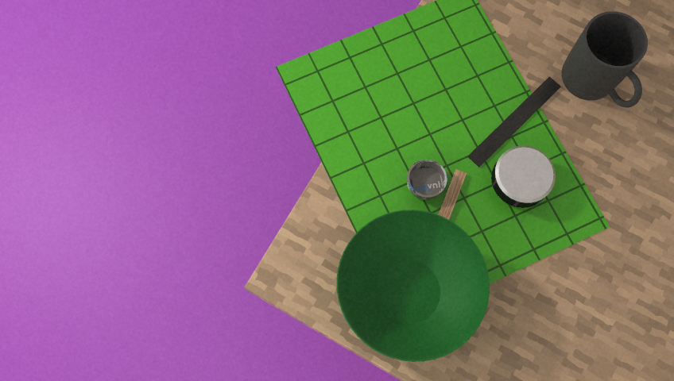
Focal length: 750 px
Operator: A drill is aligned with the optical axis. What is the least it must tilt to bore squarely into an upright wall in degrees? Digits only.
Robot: 73
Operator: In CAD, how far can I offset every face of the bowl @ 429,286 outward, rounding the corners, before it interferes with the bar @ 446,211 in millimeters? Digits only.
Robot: 37
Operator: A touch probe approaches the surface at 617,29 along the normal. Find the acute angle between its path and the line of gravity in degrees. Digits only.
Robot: 90
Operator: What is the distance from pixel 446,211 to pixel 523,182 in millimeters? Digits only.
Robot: 114
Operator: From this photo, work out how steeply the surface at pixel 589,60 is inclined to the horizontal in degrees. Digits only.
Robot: 89
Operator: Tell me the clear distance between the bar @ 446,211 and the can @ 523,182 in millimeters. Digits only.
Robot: 36
